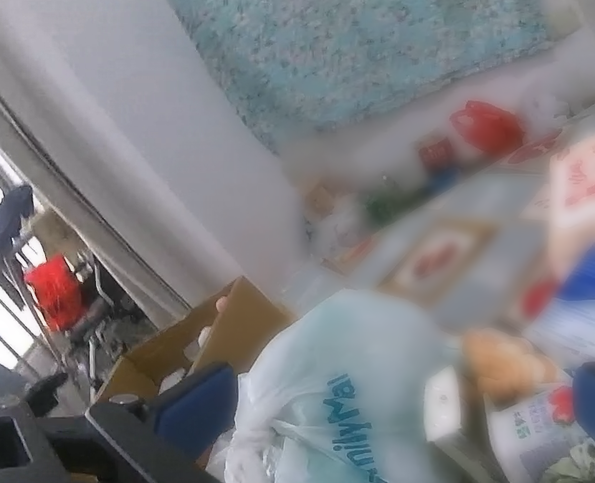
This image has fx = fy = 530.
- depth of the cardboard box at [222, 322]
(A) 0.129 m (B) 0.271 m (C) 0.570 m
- (C)
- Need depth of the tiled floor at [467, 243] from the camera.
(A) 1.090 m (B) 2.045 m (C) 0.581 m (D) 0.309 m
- (C)
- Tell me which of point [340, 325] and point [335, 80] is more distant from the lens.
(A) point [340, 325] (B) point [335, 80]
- (B)
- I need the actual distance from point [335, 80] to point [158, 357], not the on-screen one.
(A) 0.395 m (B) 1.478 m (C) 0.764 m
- (B)
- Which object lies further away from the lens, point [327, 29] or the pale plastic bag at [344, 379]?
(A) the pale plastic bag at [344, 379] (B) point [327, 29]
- (B)
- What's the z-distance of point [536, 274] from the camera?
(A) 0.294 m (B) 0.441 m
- (B)
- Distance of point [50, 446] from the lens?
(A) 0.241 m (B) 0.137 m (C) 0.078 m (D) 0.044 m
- (C)
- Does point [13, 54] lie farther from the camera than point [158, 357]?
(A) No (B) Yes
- (B)
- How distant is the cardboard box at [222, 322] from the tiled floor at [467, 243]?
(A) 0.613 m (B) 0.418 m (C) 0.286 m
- (C)
